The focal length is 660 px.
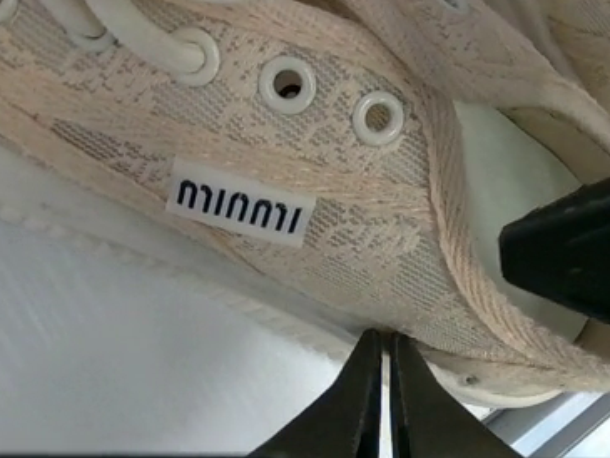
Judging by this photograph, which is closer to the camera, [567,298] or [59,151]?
[567,298]

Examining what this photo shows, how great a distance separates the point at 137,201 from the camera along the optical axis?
0.125 metres

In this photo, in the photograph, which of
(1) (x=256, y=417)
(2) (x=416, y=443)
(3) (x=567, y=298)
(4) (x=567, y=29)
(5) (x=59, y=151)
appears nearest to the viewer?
(2) (x=416, y=443)

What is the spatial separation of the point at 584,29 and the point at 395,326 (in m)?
0.086

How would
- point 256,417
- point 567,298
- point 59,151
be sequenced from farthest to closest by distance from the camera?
point 256,417 > point 59,151 > point 567,298

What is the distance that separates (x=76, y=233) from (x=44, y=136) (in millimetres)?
27

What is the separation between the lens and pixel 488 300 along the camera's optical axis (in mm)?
124

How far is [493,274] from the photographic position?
12.9 centimetres

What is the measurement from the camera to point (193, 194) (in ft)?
0.398

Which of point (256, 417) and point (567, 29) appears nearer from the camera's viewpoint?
point (567, 29)

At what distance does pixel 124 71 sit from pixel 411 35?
5.0 centimetres

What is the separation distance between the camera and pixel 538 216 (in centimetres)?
10.0

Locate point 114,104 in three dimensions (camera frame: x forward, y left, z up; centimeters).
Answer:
(12.0, 3.2, 2.1)

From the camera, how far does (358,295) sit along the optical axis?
0.421ft

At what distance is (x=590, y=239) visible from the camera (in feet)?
0.297

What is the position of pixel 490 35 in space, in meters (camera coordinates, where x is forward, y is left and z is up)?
(0.119, -0.034, 0.035)

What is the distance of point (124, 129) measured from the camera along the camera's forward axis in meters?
0.121

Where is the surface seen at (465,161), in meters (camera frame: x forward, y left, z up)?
(0.125, -0.031, 0.013)

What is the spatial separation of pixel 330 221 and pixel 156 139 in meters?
0.034

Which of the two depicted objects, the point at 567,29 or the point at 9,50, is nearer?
the point at 9,50

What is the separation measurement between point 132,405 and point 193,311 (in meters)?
0.028

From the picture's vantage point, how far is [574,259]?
3.76 inches
